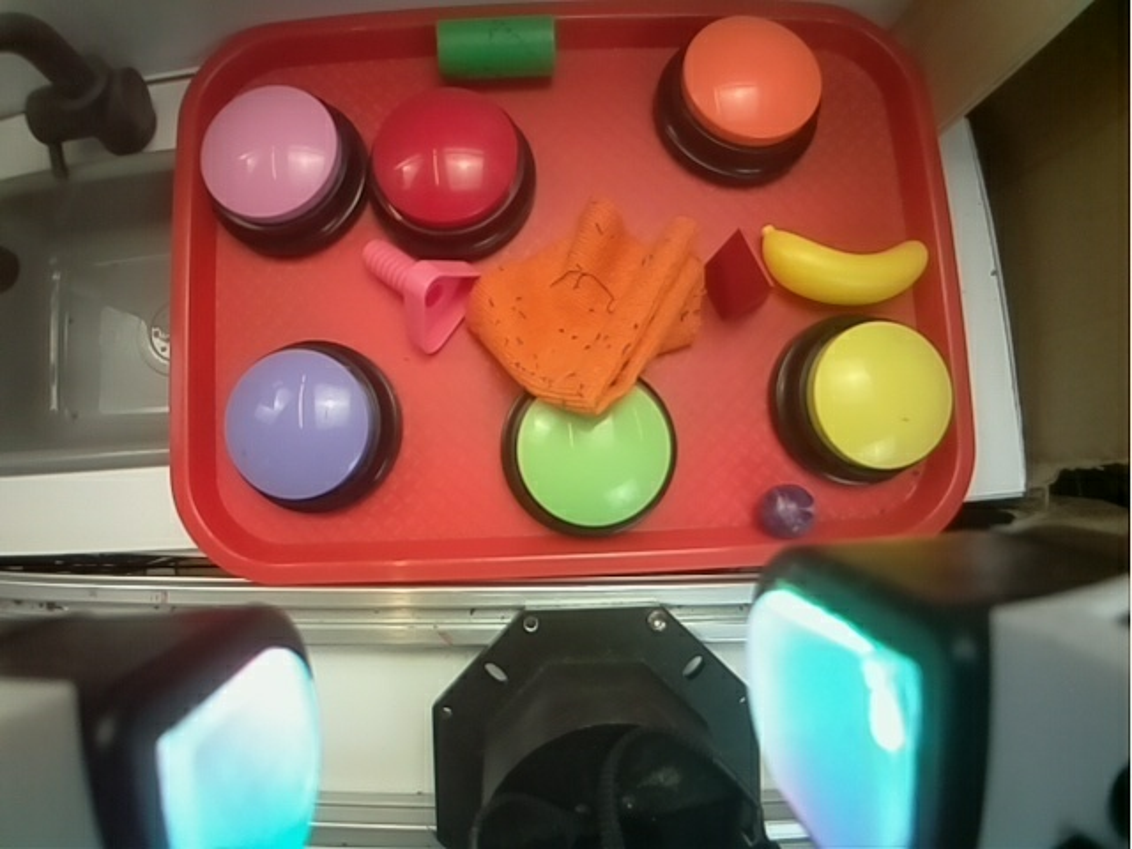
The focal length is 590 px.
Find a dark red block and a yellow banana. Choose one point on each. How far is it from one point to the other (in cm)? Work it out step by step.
Dark red block: pixel (736, 276), depth ≈ 26.7 cm
Yellow banana: pixel (844, 271), depth ≈ 28.3 cm
Difference in the image plane ≈ 6.1 cm
Depth difference = 28.3 - 26.7 = 1.6 cm
Total distance = sqrt(difference in the image plane^2 + depth difference^2) = sqrt(6.1^2 + 1.6^2) = 6.3 cm
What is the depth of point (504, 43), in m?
0.291
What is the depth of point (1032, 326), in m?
0.314
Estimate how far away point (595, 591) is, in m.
0.289
